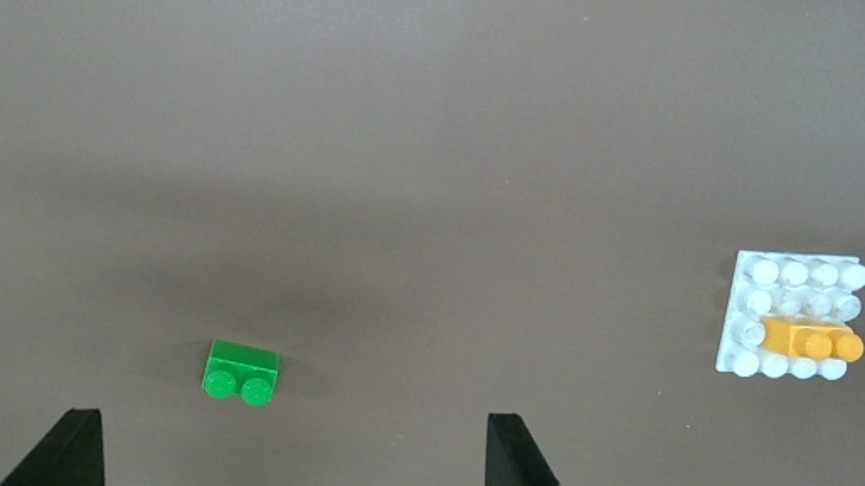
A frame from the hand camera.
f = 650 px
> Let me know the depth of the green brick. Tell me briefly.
About 57.3 cm.
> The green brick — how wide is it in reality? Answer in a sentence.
It's about 6.2 cm across.
